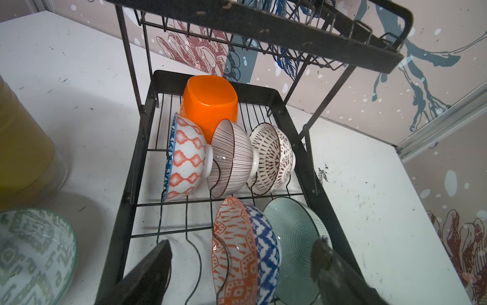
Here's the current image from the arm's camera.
To reach the teal bowl @ <295, 237>, does the orange bowl @ <209, 105> need to go left or right, judging by the image?
Right.

On screen, relative to the teal bowl @ <295, 237>, is the orange bowl @ <209, 105> up or down?
Up.

For the blue-and-orange bowl @ <235, 267> to reach the orange bowl @ <209, 105>, which vertical direction in the image does it need to move?
Up.

